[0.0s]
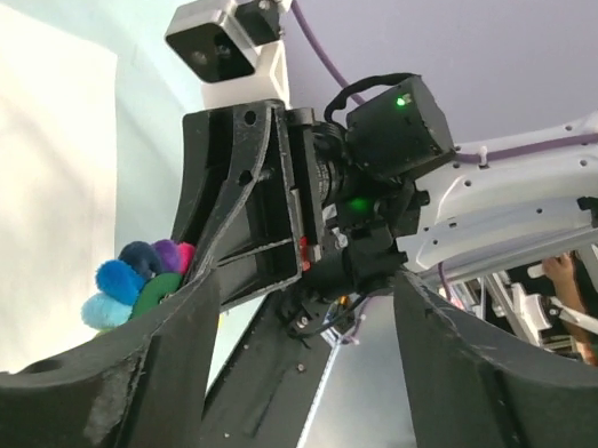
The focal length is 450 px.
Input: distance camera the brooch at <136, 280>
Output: 18.8 centimeters
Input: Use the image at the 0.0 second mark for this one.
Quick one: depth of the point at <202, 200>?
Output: 24.4 centimeters
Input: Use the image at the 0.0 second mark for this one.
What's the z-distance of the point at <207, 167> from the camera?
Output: 25.0 centimeters
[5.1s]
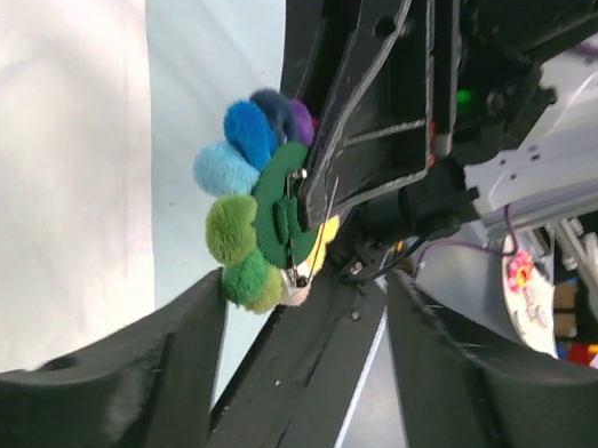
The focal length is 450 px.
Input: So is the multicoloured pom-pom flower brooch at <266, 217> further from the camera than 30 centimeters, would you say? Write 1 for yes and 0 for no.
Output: 0
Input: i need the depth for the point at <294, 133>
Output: 14.8 centimeters
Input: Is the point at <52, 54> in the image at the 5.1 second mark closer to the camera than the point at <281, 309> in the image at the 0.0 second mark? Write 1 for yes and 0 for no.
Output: 1
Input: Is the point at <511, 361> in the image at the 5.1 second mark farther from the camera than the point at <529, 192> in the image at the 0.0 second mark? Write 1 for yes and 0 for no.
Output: 0
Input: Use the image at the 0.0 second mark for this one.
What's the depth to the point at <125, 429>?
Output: 7.5 centimeters
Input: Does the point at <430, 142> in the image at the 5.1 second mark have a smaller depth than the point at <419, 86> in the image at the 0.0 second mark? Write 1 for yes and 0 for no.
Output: 1
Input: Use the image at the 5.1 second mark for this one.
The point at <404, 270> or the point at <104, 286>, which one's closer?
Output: the point at <104, 286>
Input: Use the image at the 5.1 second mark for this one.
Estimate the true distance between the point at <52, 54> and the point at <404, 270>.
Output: 46.1 centimeters
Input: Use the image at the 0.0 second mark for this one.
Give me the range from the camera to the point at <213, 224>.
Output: 22.6 centimeters
